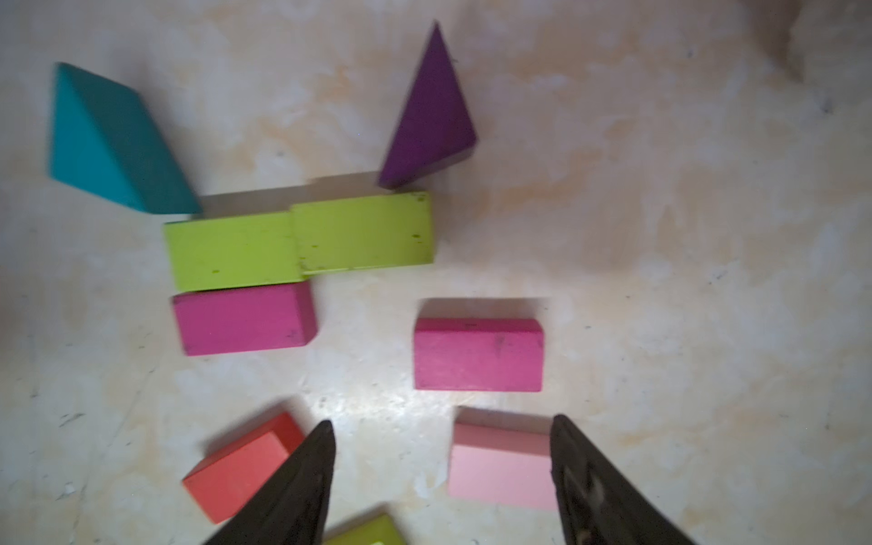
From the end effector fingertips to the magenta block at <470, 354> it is 1.9 in.
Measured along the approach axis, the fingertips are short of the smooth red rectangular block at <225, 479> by 1.2 in.
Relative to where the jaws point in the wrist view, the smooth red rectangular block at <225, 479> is 2.9 in down.
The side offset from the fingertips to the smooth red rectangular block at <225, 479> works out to 4.3 in to the left.
